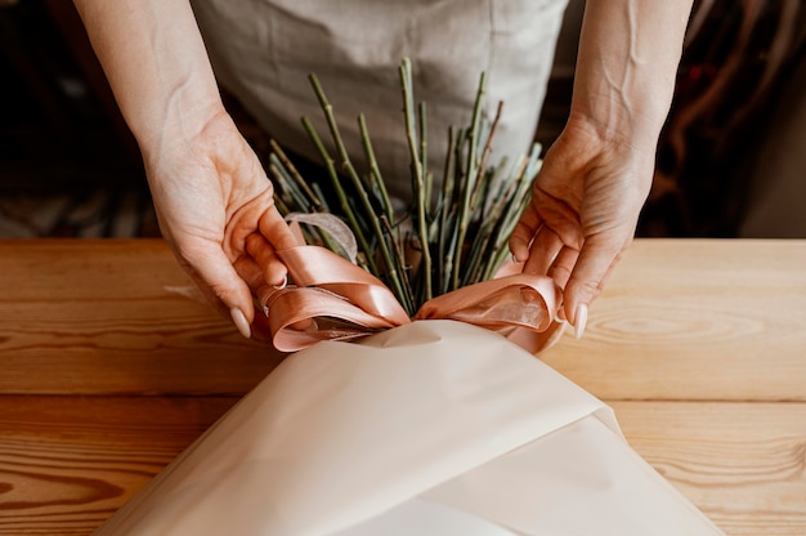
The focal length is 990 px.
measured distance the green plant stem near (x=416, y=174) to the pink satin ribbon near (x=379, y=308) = 11.3 cm.
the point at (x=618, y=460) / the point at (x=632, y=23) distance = 30.7 cm.
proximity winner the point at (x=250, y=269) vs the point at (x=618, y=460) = The point at (x=618, y=460).
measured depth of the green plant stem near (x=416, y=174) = 71.9 cm.
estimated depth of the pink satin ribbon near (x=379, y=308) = 66.4 cm.
